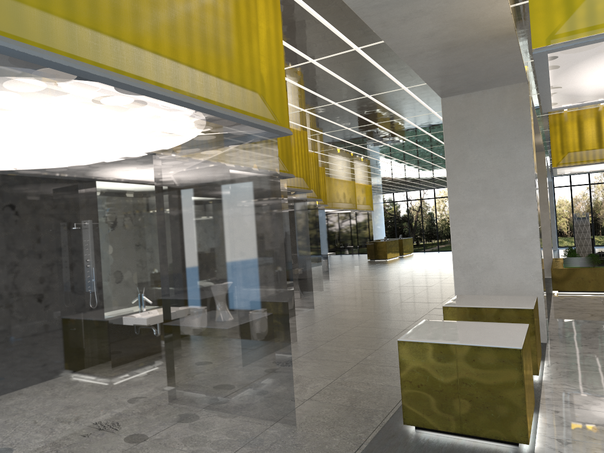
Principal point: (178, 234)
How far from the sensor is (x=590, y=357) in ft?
29.7

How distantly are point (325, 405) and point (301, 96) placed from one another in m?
7.81

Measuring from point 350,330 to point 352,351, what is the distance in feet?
7.75

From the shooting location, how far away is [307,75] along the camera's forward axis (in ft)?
35.4

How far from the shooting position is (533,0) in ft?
15.9

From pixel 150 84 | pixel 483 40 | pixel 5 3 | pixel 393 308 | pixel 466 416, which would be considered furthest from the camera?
pixel 393 308

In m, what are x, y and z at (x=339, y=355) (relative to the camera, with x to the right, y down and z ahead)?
(3.24, 2.47, 10.23)

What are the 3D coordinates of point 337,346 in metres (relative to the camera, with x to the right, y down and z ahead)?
(3.47, 2.47, 11.07)

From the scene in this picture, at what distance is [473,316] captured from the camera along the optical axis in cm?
835

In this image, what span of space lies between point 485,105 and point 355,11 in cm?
605

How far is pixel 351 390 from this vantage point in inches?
315

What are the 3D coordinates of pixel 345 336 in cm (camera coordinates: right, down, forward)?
(398, 245, 1207)

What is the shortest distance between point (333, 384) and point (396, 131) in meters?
12.3

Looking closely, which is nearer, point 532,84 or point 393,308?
point 532,84

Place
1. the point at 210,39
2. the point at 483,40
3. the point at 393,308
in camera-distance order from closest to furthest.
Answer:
1. the point at 210,39
2. the point at 483,40
3. the point at 393,308

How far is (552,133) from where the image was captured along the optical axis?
1640 centimetres

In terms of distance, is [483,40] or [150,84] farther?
[483,40]

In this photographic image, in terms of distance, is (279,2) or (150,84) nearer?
(150,84)

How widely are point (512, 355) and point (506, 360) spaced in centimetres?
8

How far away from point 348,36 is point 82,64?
652 cm

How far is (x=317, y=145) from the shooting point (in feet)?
64.2

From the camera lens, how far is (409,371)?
6.17m

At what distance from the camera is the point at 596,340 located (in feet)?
33.6
